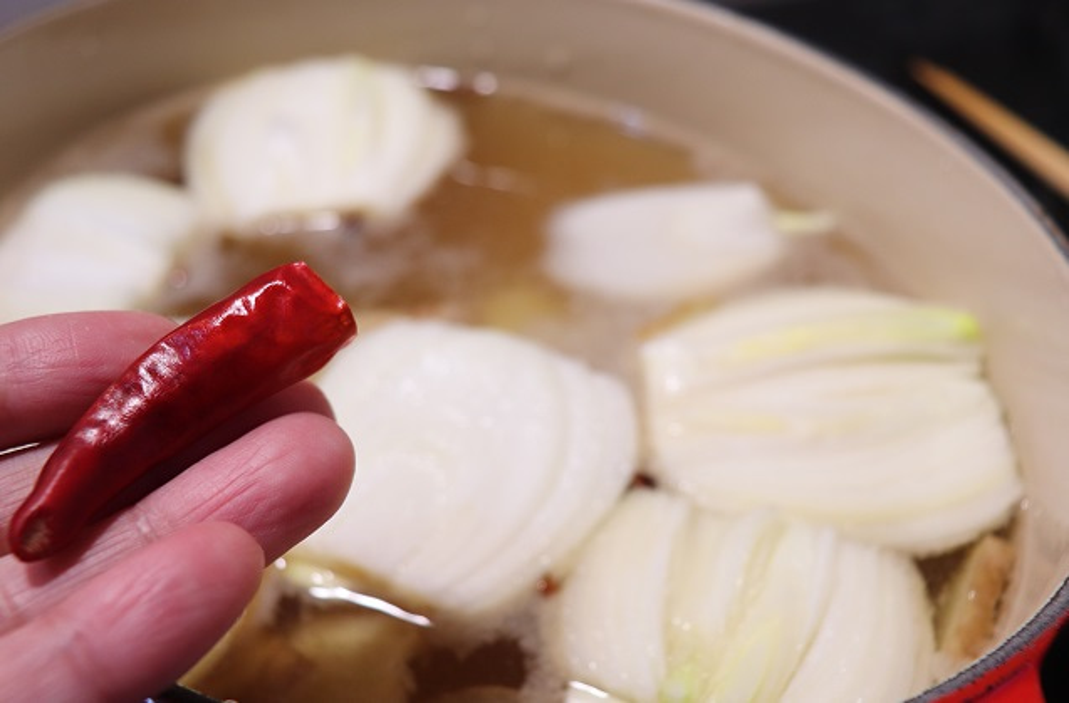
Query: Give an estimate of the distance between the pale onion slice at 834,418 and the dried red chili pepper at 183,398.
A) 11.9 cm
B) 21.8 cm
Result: A) 11.9 cm
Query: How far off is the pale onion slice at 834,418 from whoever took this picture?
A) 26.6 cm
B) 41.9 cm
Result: A) 26.6 cm
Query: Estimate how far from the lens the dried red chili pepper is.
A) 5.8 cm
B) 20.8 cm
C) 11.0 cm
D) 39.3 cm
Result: B) 20.8 cm
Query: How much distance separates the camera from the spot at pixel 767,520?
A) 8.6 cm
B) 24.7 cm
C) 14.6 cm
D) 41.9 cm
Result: B) 24.7 cm
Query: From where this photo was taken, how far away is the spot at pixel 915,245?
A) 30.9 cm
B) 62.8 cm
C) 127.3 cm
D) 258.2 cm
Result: A) 30.9 cm
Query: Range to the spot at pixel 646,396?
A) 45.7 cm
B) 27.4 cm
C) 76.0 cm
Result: B) 27.4 cm
